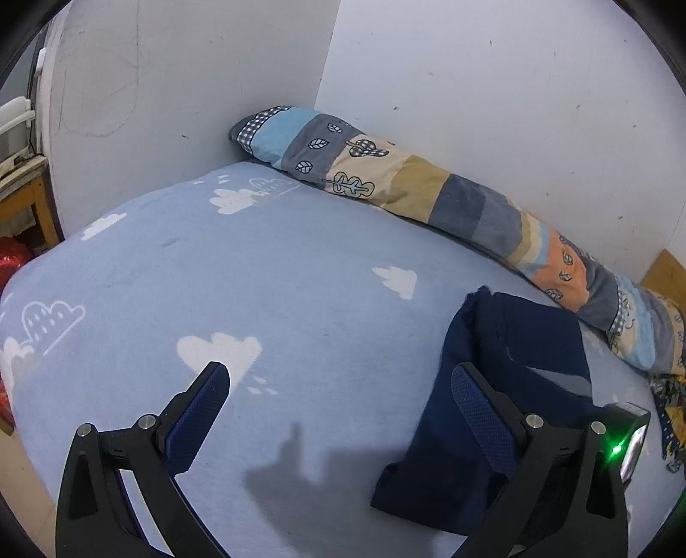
What depth does the camera see the spot at (492, 89) at, in inches? -> 26.7
What depth does the camera see the spot at (330, 157) at, in inches? -> 23.6
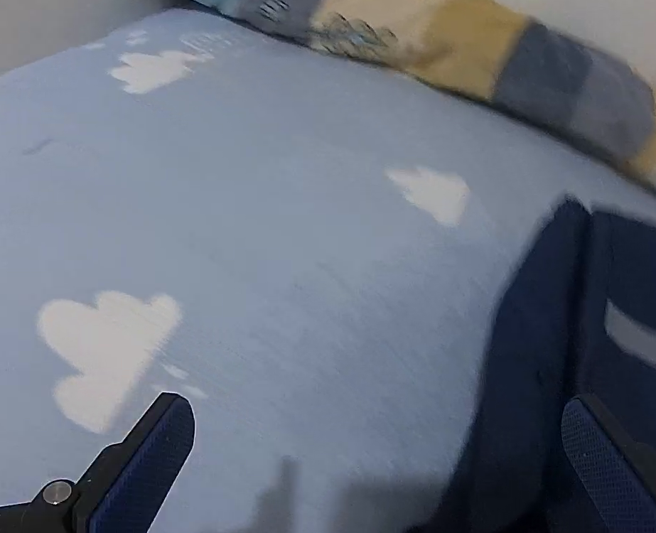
What depth does the camera see the spot at (418, 116) at, in inches? -> 19.4
What depth does the camera see the spot at (598, 431) at, in inches? -> 3.2
